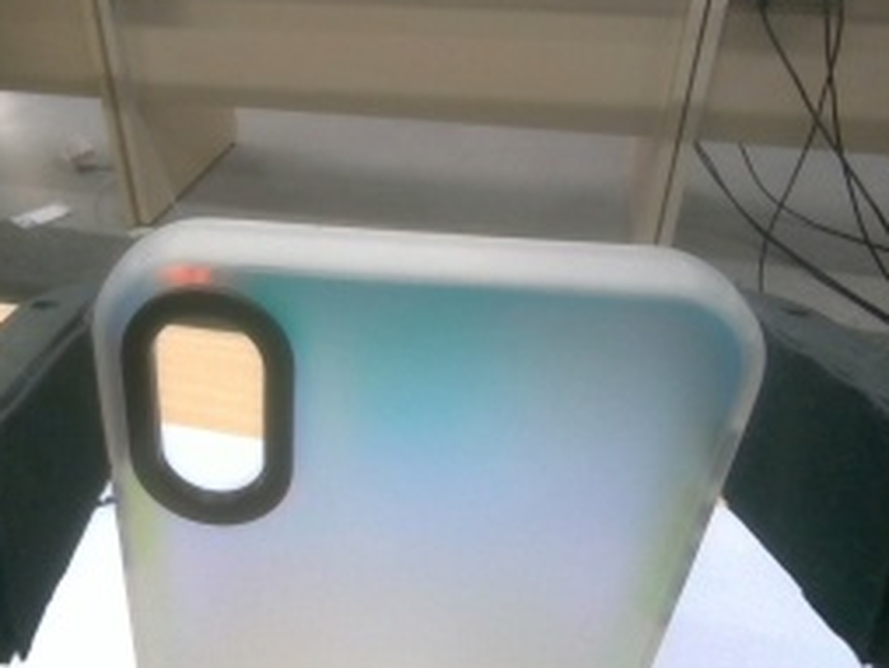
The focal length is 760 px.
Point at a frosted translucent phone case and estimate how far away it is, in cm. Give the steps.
Position in the image: (523, 382)
Edge pixels: (113, 454), (729, 454)
Size in the image = 729 - 113 = 616 px
True size ≈ 6.6 cm
Depth = focal length × true size / size in the image = 760 × 6.6 / 616 = 8.1 cm
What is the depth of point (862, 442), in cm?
7.5
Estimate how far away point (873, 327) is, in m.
1.513
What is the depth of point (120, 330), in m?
0.076
